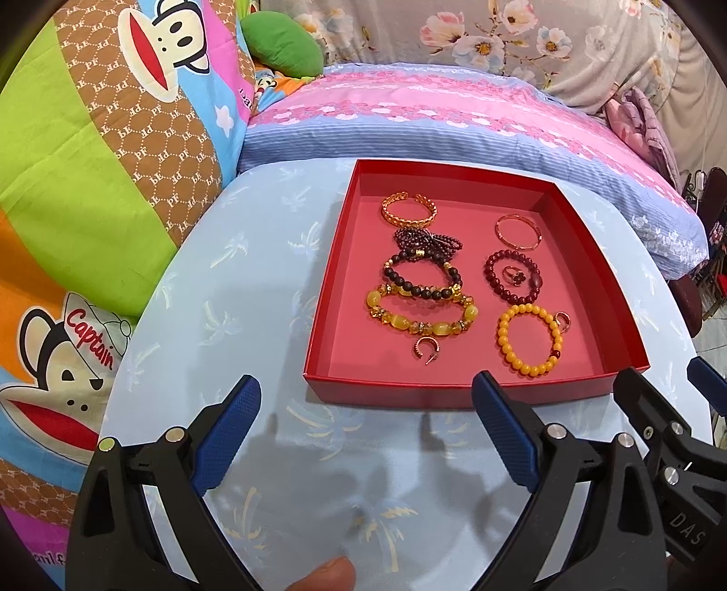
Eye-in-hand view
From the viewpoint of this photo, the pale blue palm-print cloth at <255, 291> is 23.7 centimetres away.
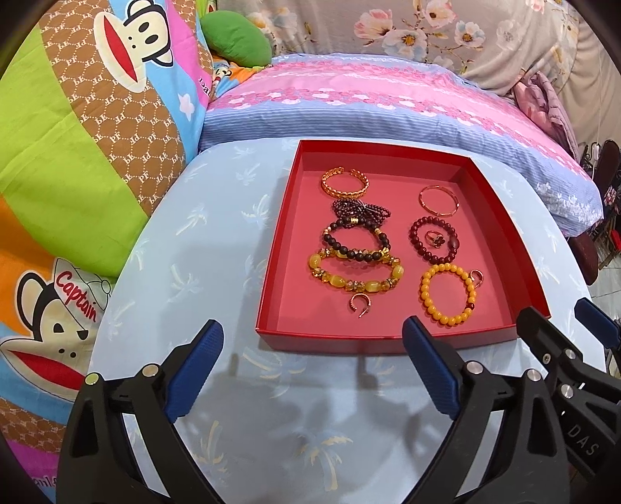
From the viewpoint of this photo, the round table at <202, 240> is 25.0 centimetres away.
